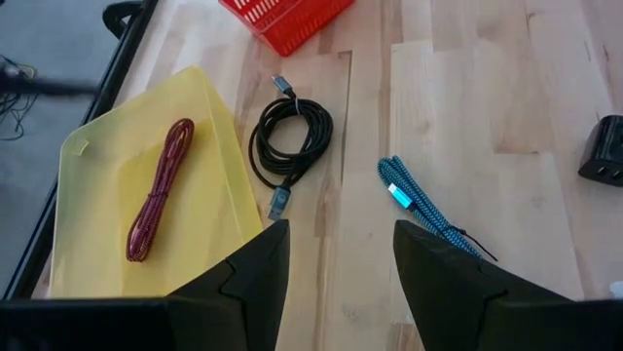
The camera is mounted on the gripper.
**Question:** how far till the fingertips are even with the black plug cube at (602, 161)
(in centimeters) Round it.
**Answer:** 11cm.

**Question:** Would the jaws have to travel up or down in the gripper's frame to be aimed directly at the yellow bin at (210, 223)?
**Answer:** Down.

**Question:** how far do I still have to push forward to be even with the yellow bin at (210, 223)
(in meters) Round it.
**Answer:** 0.20m.

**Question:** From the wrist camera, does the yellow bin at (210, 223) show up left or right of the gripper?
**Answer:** Left.

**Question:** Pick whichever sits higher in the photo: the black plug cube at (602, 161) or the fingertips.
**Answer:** The black plug cube at (602, 161).

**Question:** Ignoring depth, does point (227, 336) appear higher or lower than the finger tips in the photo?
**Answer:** Lower.

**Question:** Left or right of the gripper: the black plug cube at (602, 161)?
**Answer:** Right.

